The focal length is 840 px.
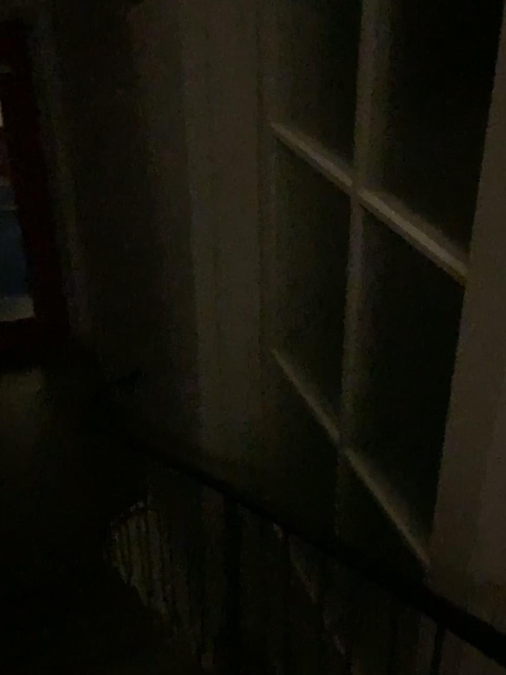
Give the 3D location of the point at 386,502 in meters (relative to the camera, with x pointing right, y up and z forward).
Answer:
(0.38, -0.47, 2.37)

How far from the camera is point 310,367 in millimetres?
3172

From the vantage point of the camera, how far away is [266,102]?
2790 mm

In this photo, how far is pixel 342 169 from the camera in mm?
2407

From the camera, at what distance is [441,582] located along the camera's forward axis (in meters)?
1.83

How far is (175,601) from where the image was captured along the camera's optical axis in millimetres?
3268

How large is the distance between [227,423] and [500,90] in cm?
239

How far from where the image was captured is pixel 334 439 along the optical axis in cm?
272

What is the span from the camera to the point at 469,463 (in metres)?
1.56

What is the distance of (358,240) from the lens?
229 centimetres

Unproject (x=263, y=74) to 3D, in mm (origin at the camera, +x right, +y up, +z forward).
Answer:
(33, 853, 2742)

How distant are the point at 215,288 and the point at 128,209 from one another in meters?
1.31

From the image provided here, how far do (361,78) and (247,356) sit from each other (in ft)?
4.72

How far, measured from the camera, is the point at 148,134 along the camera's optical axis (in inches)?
138

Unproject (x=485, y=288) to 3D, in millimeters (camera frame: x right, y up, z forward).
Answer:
(400, 84, 1436)
